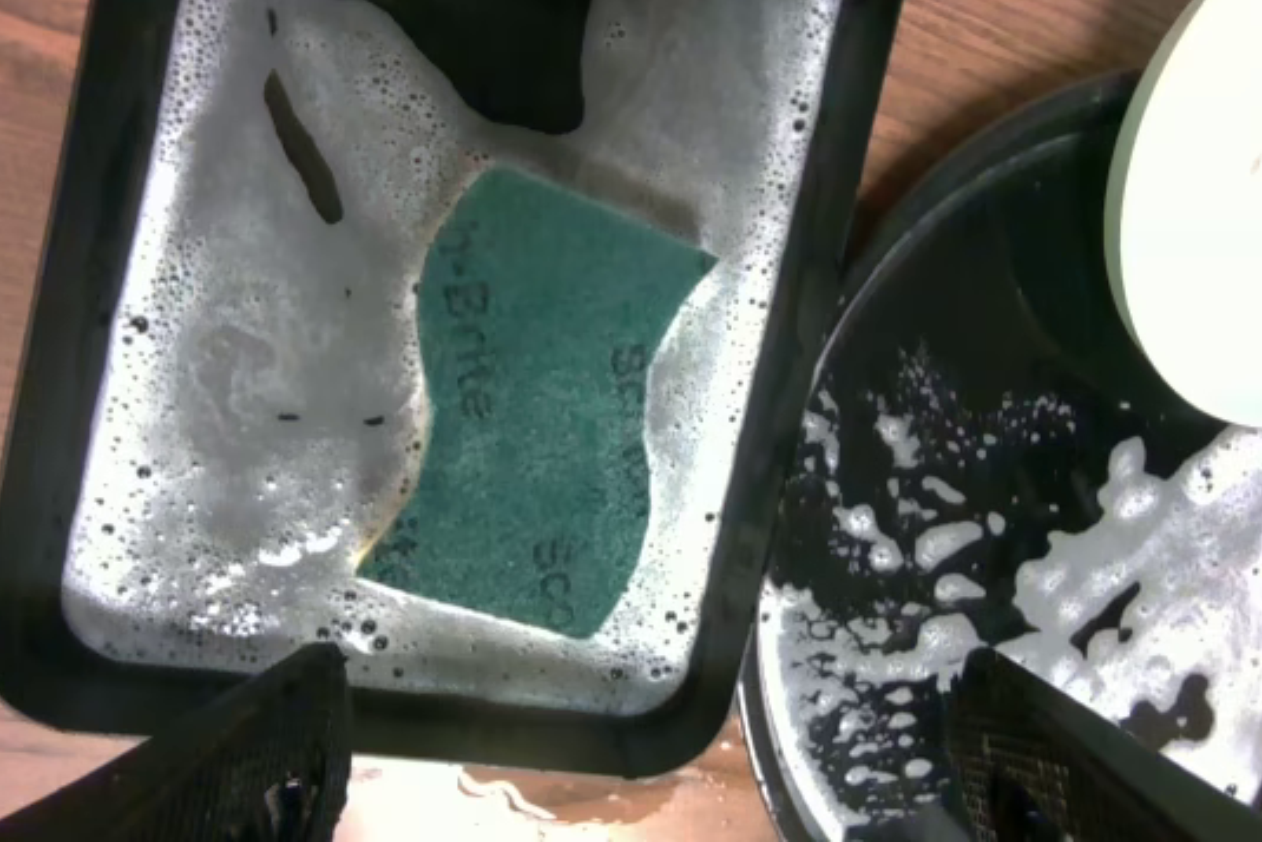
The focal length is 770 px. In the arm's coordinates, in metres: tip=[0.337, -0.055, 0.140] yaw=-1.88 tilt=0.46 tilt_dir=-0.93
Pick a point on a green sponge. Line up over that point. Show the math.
Green sponge: pixel (541, 418)
Spot straight below the gripper: (525, 508)
Offset right in the picture ≈ 0.004 m
Offset up in the picture ≈ 0.024 m
Picture right, in the arm's axes = (cos(yaw), sin(yaw)) = (cos(-1.88), sin(-1.88)) = (-0.304, -0.953)
Picture up, in the arm's axes = (-sin(yaw), cos(yaw)) = (0.953, -0.304)
Move = offset right × picture right + offset up × picture up = 0.004 × (-0.304, -0.953) + 0.024 × (0.953, -0.304) = (0.022, -0.011) m
Target = tip + move = (0.337, -0.055) + (0.022, -0.011) = (0.359, -0.066) m
Length of the move = √(0.022² + (-0.011)²) = 0.025 m
Lined up to begin with (within 0.02 m)? 0.025 ≥ 0.02, so no
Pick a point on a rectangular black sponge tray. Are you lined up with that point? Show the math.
Rectangular black sponge tray: pixel (57, 442)
Spot straight below the gripper: (525, 508)
Offset right in the picture ≈ -0.116 m
Offset up in the picture ≈ 0.018 m
Picture right, in the arm's axes = (cos(yaw), sin(yaw)) = (cos(-1.88), sin(-1.88)) = (-0.304, -0.953)
Picture up, in the arm's axes = (-sin(yaw), cos(yaw)) = (0.953, -0.304)
Move = offset right × picture right + offset up × picture up = -0.116 × (-0.304, -0.953) + 0.018 × (0.953, -0.304) = (0.052, 0.105) m
Target = tip + move = (0.337, -0.055) + (0.052, 0.105) = (0.389, 0.050) m
Length of the move = √(0.052² + 0.105²) = 0.117 m
Lined up (within 0.02 m)? 0.117 ≥ 0.02, so no
